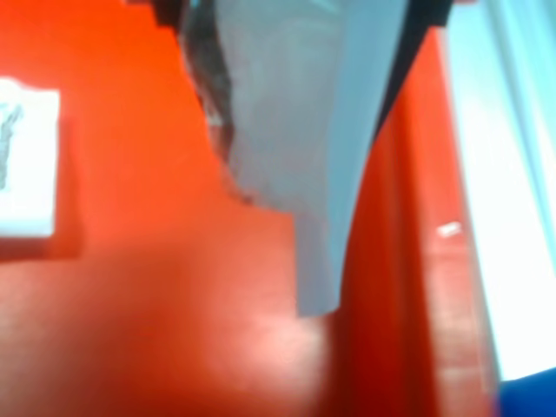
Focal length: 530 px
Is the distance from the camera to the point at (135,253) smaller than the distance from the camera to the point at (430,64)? nope
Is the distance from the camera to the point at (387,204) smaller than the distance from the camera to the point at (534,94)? yep
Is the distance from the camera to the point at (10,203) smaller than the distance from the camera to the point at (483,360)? nope
